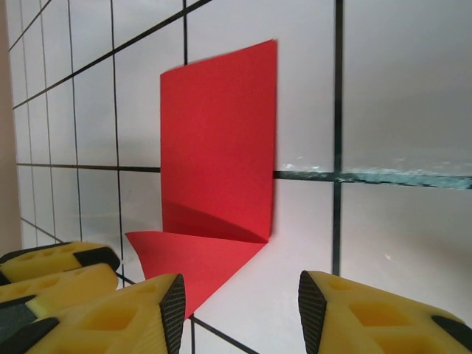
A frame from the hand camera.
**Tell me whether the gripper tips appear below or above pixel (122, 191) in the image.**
In the image, the gripper tips are below pixel (122, 191).

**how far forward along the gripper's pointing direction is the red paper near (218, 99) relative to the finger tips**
Close to 0.101 metres.

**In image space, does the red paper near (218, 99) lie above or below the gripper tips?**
In the photo, the red paper near (218, 99) is above the gripper tips.

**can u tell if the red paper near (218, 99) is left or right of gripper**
Easy: left.

